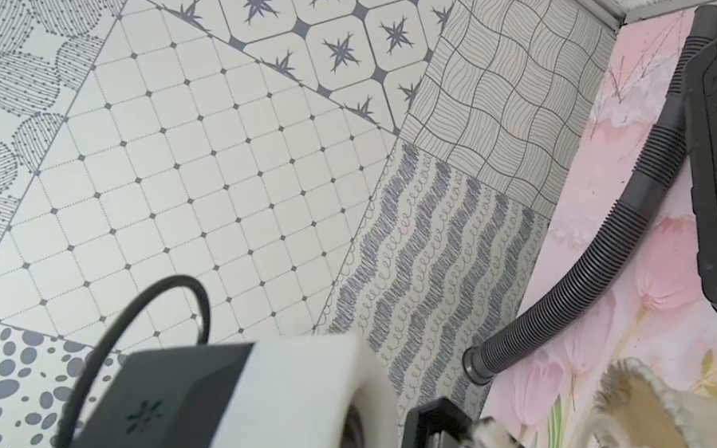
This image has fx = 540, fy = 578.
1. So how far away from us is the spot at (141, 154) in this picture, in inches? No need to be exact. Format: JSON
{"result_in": 27}
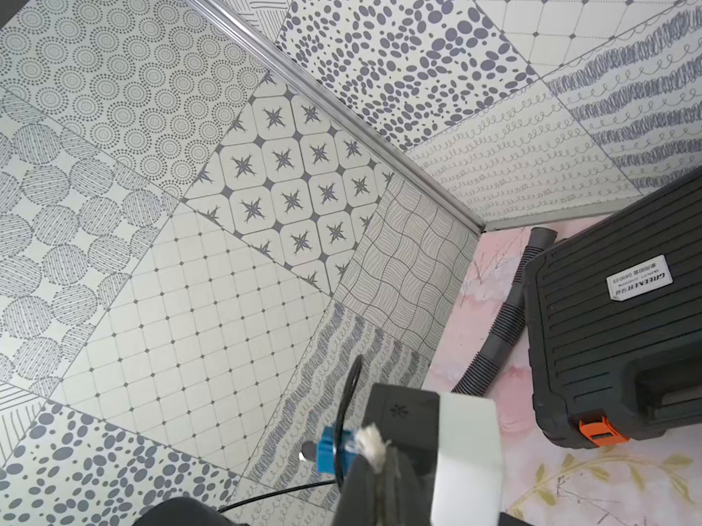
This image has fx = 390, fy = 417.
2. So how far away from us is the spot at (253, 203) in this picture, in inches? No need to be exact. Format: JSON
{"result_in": 31}
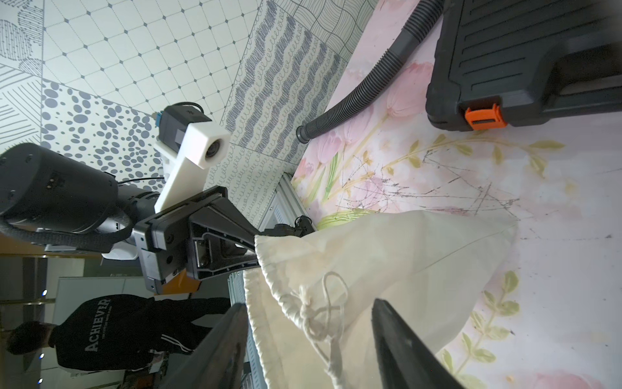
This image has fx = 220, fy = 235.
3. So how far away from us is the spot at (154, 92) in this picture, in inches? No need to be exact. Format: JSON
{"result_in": 21}
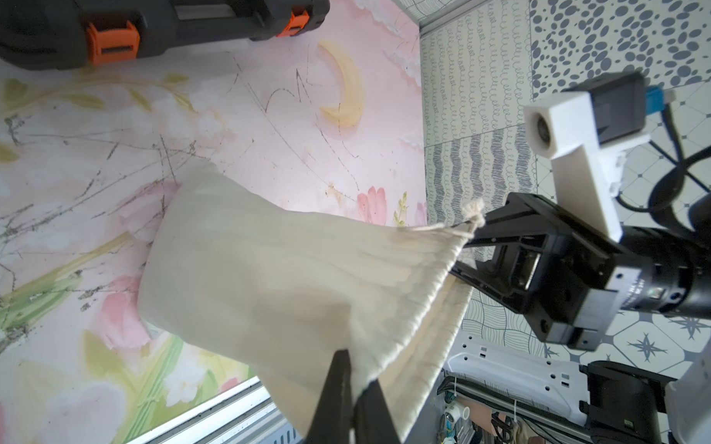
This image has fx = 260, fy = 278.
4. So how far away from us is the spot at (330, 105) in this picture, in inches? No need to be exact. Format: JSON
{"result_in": 19}
